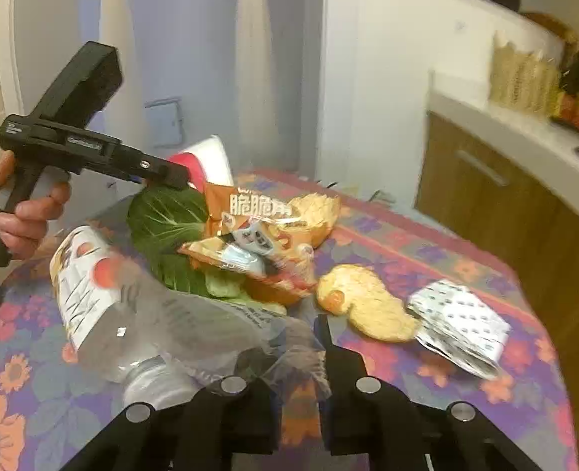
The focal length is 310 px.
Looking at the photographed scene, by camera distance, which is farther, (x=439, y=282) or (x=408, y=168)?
(x=408, y=168)

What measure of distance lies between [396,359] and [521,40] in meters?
0.811

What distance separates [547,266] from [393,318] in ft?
1.009

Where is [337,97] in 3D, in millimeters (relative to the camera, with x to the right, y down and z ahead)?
(95, -281, 577)

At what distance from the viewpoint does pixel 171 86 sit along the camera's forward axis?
1.819 m

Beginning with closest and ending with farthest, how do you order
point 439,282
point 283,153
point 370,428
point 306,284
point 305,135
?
point 370,428
point 306,284
point 439,282
point 305,135
point 283,153

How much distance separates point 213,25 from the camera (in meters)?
1.604

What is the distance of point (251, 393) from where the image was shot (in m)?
0.077

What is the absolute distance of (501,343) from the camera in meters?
0.181

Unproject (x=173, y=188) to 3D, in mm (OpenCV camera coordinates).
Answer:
(-87, -36, 218)

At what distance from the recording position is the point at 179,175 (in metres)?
0.221

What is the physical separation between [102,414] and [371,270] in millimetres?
242

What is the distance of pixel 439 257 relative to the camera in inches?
10.64

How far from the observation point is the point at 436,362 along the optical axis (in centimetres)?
18.1

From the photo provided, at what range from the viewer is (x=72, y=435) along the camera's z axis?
0.438 feet

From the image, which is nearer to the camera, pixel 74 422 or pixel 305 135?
pixel 74 422

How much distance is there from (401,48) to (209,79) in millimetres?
1642

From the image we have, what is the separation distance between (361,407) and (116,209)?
41.0cm

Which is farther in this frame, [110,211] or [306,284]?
[110,211]

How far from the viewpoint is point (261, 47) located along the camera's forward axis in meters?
0.786

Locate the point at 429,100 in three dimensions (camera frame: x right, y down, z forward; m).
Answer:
(0.306, -0.302, 0.587)

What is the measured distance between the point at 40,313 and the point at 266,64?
85.0 cm

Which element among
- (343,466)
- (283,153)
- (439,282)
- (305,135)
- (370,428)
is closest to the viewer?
(370,428)
